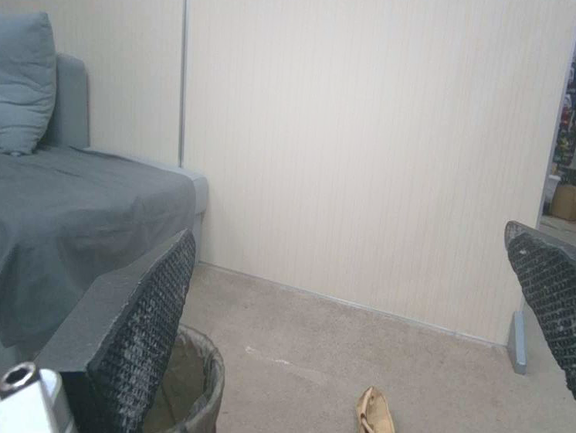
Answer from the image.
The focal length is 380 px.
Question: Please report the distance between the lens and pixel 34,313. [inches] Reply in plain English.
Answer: Pixel 34,313 sits about 32.5 in away.

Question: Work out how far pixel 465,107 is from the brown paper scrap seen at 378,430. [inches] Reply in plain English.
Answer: Best guess: 30.0 in.

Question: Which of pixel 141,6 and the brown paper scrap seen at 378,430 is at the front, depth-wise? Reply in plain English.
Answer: The brown paper scrap seen at 378,430 sits closer.

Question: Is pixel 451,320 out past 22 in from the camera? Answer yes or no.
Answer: yes

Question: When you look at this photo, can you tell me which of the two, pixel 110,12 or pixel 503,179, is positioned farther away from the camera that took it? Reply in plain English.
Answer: Pixel 110,12 is more distant.

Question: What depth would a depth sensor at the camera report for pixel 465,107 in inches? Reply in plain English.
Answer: Depth: 44.1 in.

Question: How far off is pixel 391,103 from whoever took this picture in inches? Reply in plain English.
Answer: I'd estimate 47.3 in.

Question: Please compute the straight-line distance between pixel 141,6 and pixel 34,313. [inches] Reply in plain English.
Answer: My estimate is 38.0 in.

